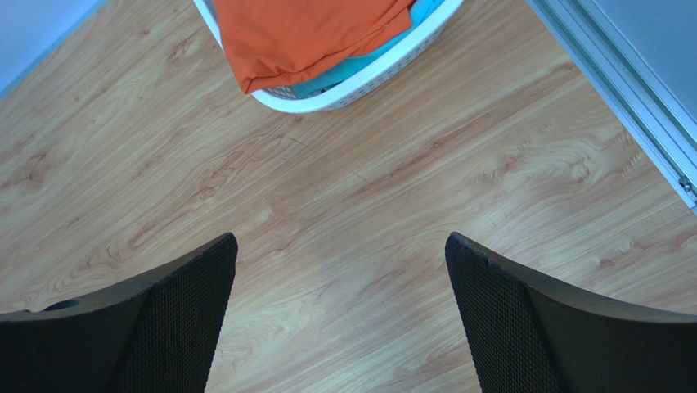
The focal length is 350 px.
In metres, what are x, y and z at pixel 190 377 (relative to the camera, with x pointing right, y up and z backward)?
(-0.046, -0.054, -0.104)

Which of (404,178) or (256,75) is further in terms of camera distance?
(404,178)

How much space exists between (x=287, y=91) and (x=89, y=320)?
1.116 ft

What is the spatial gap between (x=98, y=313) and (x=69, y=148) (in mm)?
584

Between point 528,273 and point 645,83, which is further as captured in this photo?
point 645,83

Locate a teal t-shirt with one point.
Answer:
(361, 66)

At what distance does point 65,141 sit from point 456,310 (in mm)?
590

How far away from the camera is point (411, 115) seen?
370mm

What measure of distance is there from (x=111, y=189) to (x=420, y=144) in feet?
1.39

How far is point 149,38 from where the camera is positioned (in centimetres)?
48.7

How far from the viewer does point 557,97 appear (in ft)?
1.08

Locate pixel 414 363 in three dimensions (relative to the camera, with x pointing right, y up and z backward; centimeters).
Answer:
(7.0, -17.1, -35.3)

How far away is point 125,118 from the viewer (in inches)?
19.28

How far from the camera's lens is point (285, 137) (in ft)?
1.35

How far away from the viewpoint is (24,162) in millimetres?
546

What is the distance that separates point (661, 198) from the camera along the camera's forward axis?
30.1 centimetres

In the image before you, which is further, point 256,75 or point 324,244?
point 324,244

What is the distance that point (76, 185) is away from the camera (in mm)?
509
